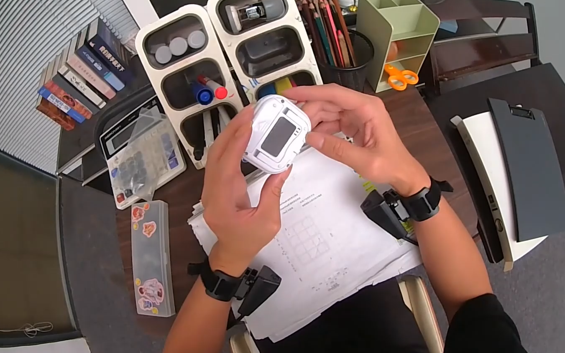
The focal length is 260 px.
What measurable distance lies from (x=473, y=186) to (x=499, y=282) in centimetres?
89.7

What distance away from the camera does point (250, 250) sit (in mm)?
262

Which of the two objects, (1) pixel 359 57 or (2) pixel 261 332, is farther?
(1) pixel 359 57

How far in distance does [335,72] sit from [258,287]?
0.31 meters

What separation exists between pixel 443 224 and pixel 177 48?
1.291ft

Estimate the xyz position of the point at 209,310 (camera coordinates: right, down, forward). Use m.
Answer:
(-0.089, 0.160, 0.271)

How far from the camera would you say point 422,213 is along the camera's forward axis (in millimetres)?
258

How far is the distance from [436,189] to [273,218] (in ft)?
0.61

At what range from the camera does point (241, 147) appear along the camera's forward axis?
198mm

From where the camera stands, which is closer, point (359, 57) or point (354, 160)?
point (354, 160)

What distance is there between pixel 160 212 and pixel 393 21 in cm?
44.7

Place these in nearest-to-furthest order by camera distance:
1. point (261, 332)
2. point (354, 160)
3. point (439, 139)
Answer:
1. point (354, 160)
2. point (261, 332)
3. point (439, 139)

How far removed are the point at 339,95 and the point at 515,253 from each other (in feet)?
1.59

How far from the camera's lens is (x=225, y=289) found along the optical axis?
270mm

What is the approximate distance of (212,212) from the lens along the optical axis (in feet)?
0.71

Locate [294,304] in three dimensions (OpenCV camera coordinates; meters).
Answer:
(0.015, 0.171, 0.317)

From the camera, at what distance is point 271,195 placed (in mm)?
253

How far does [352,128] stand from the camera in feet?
0.90

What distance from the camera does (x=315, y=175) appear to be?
36.0 cm

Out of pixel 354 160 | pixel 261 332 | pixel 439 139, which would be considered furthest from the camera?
pixel 439 139

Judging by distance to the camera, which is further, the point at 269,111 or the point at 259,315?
the point at 259,315

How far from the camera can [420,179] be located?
0.25m

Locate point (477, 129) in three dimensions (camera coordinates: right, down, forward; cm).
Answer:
(41.0, -10.3, 42.4)
